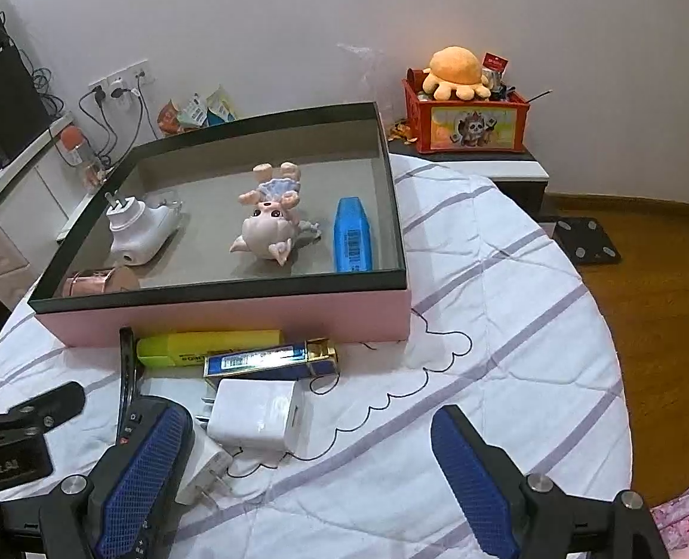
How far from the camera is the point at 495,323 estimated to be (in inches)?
8.70

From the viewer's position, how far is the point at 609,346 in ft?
0.660

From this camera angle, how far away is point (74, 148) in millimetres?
894

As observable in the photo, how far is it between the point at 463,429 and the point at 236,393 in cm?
13.6

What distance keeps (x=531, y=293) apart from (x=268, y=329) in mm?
178

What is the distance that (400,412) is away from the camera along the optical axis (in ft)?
0.624

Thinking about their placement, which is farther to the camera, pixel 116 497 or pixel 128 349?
pixel 128 349

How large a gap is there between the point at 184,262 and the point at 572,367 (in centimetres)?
30.1

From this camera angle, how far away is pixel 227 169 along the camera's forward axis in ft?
1.263

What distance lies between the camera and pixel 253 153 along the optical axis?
375 mm

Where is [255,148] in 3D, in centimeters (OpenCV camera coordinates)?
(-9.2, -14.3, 37.2)

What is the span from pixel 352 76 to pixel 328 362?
969 millimetres

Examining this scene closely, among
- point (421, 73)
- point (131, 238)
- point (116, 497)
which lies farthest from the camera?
point (421, 73)

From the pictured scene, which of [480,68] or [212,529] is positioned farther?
[480,68]

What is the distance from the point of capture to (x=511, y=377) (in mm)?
194

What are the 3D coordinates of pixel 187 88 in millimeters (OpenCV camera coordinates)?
(-478, -627, 991)

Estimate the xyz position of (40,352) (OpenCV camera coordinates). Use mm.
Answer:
(-272, 60, 244)

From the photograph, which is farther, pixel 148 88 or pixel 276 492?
pixel 148 88

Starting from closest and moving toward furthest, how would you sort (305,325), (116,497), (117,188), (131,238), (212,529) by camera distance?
1. (116,497)
2. (212,529)
3. (305,325)
4. (131,238)
5. (117,188)

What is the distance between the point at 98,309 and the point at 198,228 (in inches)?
5.24

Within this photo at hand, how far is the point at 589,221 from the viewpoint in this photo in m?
1.310

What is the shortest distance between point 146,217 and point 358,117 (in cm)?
22.3

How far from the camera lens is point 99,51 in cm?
83.5
